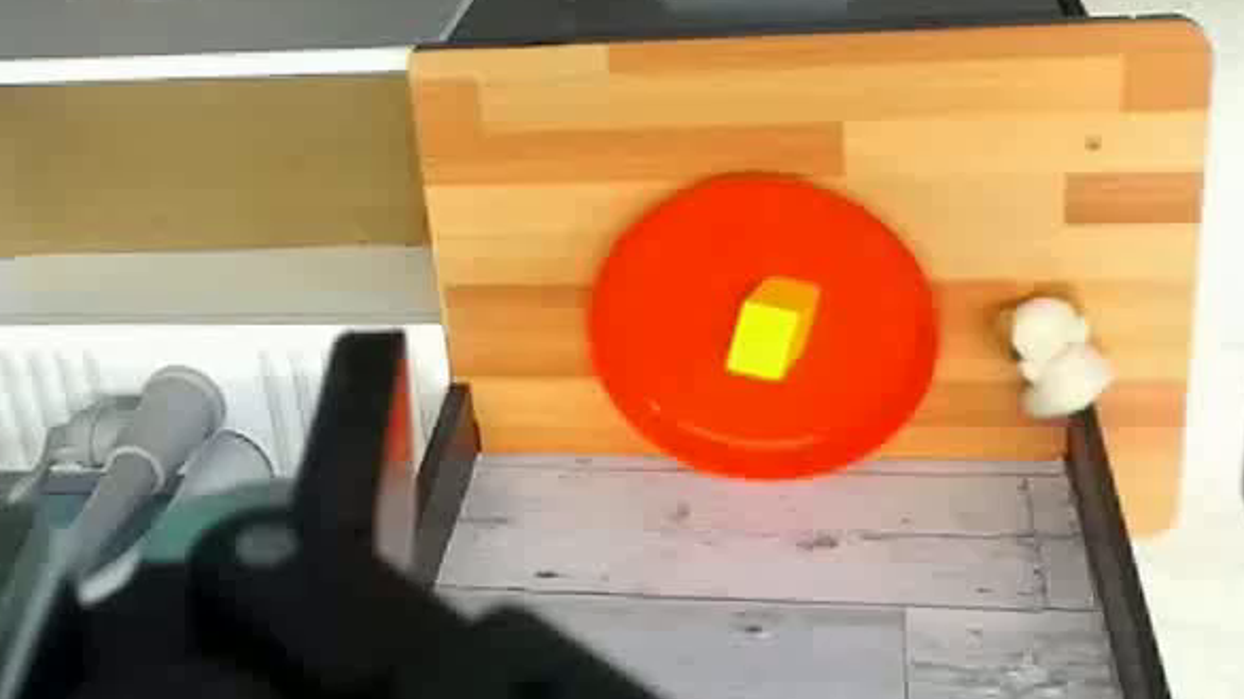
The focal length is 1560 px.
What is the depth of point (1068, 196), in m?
0.787
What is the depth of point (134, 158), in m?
0.982
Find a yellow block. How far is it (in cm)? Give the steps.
Position in the image: (773, 326)
Opposite edges: (759, 379), (785, 278)
Span in the image = sqrt((785 - 759)**2 + (379 - 278)**2) = 104 px
Real span ~ 5.6 cm
Distance from the camera = focal length * real span / span in the image = 1560 * 5.6 / 104 = 84.0 cm
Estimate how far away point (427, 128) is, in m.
0.838
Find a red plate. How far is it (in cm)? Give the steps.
Position in the image: (671, 324)
Opposite edges: (586, 326), (939, 326)
Span in the image = 939 - 586 = 353 px
Real span ~ 18.8 cm
Distance from the camera = focal length * real span / span in the image = 1560 * 18.8 / 353 = 83.1 cm
